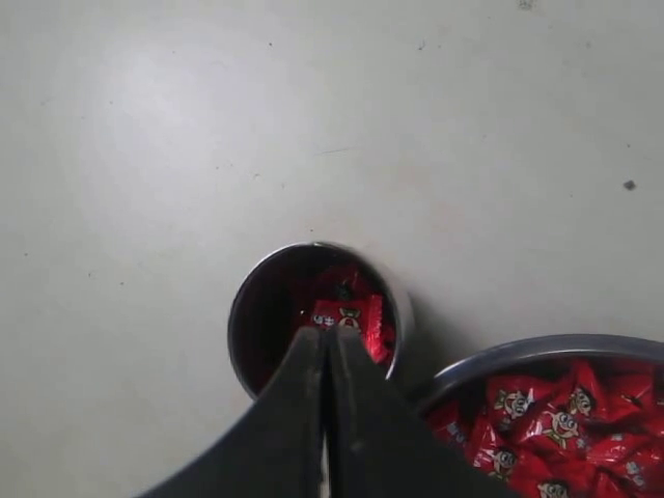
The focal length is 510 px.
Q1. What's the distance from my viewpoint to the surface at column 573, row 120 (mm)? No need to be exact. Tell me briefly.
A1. Maybe 258 mm.

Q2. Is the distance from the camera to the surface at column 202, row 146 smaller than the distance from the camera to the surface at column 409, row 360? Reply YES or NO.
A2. NO

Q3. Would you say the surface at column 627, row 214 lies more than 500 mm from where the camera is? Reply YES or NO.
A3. NO

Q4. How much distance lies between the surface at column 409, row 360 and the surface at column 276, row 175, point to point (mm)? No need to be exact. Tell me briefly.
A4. Best guess: 120 mm.

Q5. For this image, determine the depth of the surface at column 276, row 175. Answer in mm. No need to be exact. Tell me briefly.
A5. 283 mm or so.

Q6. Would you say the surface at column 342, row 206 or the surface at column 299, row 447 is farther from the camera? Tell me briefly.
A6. Probably the surface at column 342, row 206.

